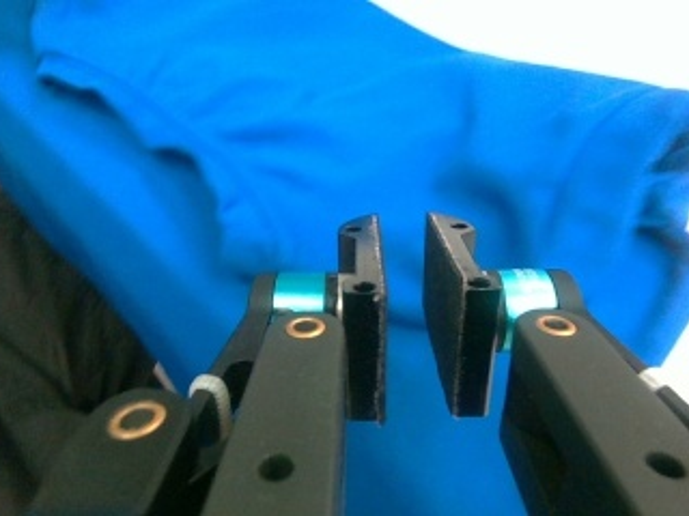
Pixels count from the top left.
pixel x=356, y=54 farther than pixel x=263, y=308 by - 13.5 centimeters
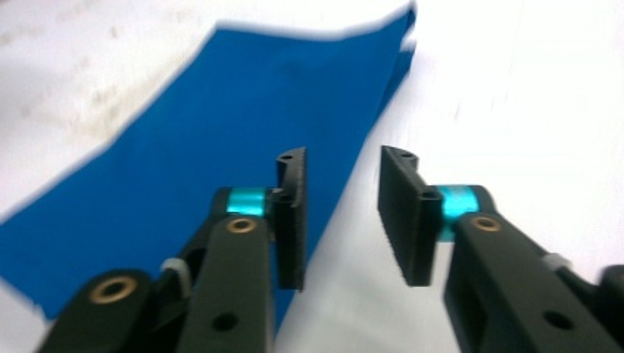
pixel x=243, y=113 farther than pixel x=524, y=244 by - 14.5 centimeters
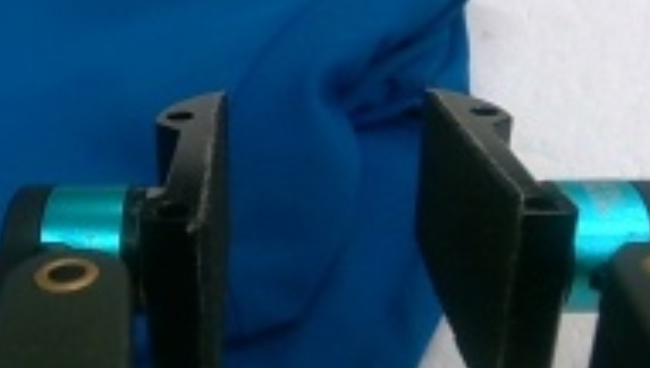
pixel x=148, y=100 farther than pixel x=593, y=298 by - 8.0 centimeters
